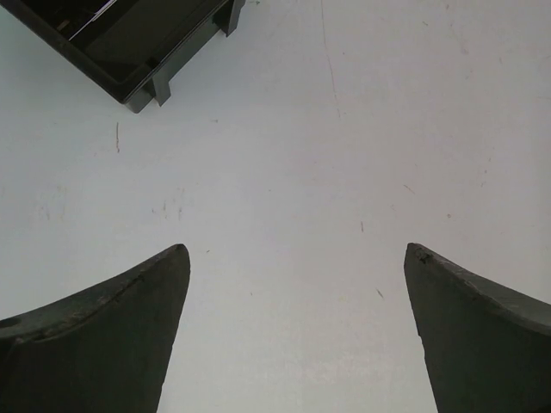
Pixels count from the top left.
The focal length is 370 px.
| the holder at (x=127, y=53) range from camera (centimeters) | 31 |
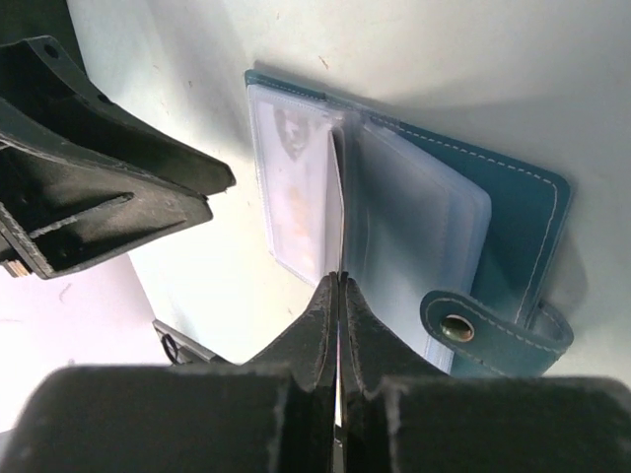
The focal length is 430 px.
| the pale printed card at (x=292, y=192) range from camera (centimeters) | 20 |
